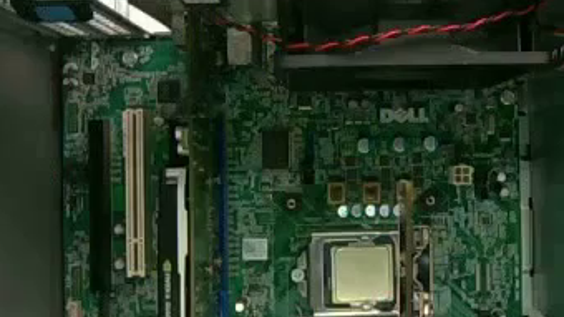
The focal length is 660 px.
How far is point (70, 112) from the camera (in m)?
0.348
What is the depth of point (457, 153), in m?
0.361
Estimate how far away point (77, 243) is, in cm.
34.5
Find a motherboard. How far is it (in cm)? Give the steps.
Position in the image: (233, 251)
Opposite edges: (65, 267), (521, 267)
Span in pixels = 521 − 65 = 456 px
True span ≈ 24.5 cm
Distance = focal length × true span ÷ span in pixels = 660 × 24.5 ÷ 456 = 35.5 cm
